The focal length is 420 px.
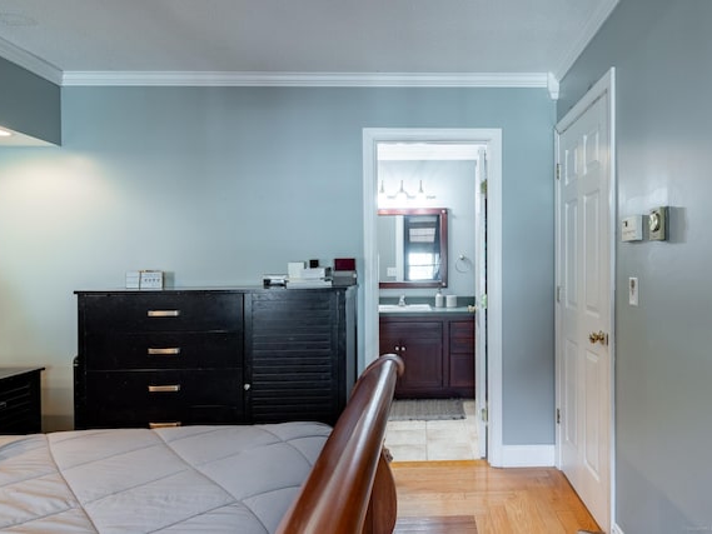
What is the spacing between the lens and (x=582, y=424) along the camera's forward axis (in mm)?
2324

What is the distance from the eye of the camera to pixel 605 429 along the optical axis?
203 centimetres

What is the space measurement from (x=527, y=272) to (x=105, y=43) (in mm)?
2839

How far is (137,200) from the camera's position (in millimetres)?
2724

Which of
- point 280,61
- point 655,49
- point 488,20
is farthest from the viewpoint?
point 280,61

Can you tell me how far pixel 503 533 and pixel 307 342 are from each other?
1.35 meters

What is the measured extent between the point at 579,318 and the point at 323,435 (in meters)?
1.68

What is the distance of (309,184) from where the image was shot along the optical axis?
2.75m

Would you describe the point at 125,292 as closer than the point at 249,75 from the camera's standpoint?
Yes

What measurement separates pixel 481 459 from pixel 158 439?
2.27 meters

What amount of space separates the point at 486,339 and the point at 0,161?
3378mm

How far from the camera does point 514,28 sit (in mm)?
2177

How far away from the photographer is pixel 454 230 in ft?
14.5

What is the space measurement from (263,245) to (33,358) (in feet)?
5.49

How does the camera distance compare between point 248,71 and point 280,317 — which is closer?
point 280,317

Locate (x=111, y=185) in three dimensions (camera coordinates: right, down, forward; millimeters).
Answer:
(-1595, -532, 2714)

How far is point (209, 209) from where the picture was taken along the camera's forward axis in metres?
2.74

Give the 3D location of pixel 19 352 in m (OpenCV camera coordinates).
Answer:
(-2.20, 0.55, 2.70)

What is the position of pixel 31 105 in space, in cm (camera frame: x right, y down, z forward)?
(-194, -97, 248)

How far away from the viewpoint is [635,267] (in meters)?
1.76

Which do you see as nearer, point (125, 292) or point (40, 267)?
point (125, 292)

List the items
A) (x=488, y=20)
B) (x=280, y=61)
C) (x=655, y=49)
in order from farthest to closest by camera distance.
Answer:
(x=280, y=61), (x=488, y=20), (x=655, y=49)

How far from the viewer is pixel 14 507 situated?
907 millimetres
